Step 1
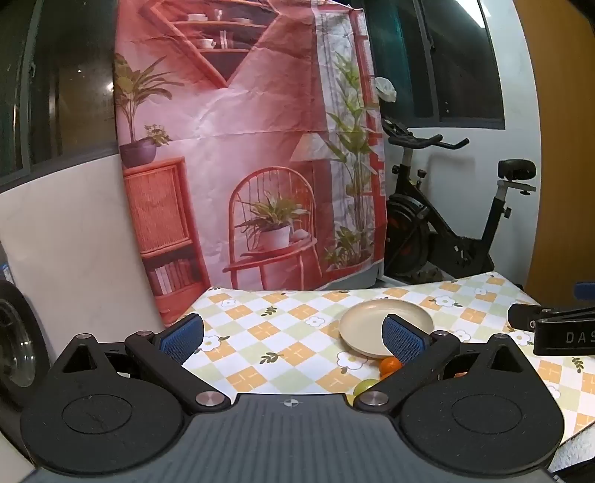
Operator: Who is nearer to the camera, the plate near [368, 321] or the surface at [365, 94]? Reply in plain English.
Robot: The nearer one is the plate near [368, 321].
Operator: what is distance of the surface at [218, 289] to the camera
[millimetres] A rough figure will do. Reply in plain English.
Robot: The camera is 805 mm from the surface at [218, 289].
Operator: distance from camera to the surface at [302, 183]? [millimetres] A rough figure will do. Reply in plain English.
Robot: It's about 1158 mm away.
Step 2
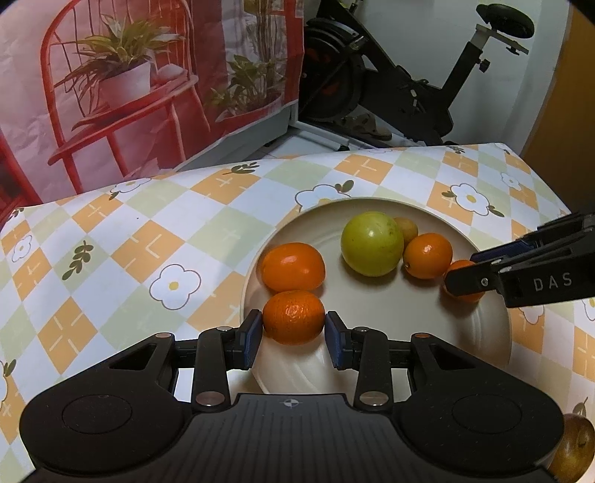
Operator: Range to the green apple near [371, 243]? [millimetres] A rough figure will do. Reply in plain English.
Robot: It's about 183 mm away.
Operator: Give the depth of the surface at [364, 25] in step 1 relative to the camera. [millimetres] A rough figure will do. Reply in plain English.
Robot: Depth: 1142 mm.
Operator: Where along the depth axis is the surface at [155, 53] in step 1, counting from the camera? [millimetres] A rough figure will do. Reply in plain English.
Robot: Looks like 678 mm.
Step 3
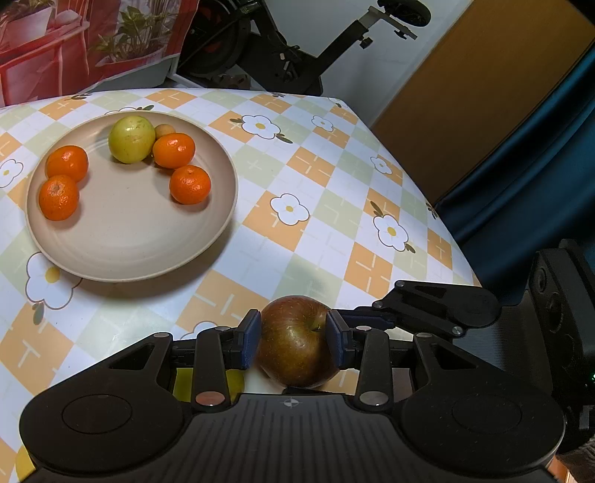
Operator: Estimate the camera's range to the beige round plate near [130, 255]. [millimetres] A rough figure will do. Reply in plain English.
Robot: 188 mm or so.
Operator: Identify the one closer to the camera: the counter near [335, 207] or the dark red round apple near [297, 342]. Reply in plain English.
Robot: The nearer one is the dark red round apple.
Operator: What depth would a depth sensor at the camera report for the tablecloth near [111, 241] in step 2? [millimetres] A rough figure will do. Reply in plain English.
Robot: 230 mm, roughly.
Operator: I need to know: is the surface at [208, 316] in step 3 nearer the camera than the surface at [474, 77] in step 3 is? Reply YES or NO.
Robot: YES.
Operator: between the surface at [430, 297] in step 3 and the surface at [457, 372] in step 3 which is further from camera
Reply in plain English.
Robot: Farther: the surface at [430, 297] in step 3
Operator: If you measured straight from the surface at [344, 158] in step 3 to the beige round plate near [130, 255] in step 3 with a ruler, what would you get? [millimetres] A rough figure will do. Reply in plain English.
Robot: ~315 mm
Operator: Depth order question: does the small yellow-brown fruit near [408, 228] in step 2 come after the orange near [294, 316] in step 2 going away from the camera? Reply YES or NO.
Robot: YES.
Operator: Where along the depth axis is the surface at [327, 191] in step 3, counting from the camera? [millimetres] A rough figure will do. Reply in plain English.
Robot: Roughly 331 mm.
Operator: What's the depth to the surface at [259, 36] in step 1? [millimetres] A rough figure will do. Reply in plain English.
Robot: Close to 858 mm.
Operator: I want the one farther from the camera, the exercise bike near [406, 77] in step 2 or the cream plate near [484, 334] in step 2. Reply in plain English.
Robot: The exercise bike is the farther one.
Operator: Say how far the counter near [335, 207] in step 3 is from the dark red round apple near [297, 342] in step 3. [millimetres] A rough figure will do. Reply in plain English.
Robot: Estimated: 203 mm.
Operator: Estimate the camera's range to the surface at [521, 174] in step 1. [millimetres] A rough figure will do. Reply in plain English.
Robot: Looks like 868 mm.
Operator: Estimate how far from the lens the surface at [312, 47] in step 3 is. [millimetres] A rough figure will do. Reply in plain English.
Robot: Close to 1073 mm.
